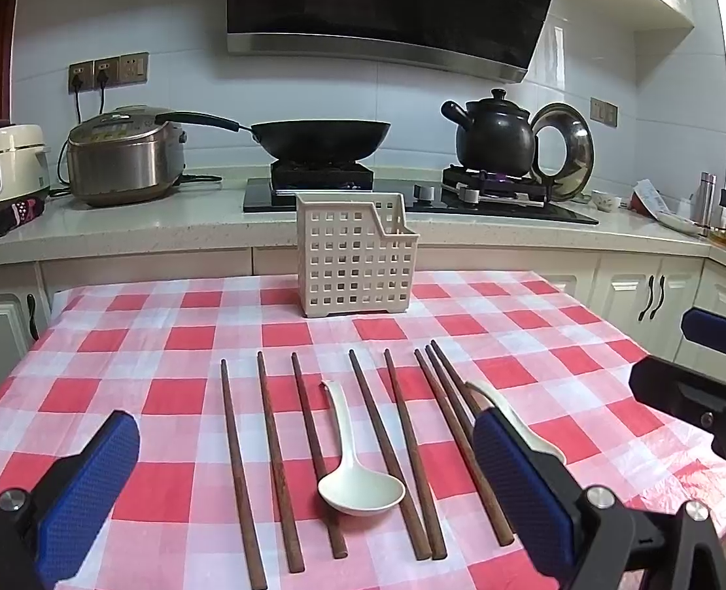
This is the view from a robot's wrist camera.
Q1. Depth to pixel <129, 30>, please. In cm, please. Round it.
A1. About 84 cm

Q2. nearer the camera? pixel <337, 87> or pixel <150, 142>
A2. Pixel <150, 142>

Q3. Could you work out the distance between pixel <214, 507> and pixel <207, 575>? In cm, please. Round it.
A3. About 5 cm

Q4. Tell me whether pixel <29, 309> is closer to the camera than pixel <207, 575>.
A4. No

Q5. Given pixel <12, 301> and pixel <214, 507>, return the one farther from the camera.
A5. Pixel <12, 301>

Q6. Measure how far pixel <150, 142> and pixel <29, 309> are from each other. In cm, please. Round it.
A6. About 41 cm

